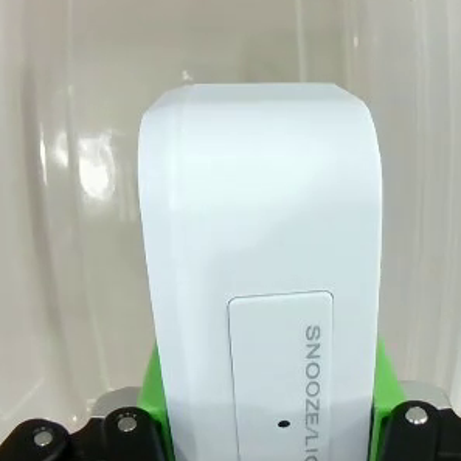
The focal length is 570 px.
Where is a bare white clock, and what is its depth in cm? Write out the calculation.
Pixel: (261, 291)
Endpoints: (152, 314), (377, 314)
Span in pixels = 377 - 152 = 225 px
Actual span ≈ 4.6 cm
Distance = focal length * actual span / span in pixels = 570 * 4.6 / 225 = 11.7 cm
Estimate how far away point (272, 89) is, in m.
0.117
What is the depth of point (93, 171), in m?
0.278
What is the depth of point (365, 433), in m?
0.123
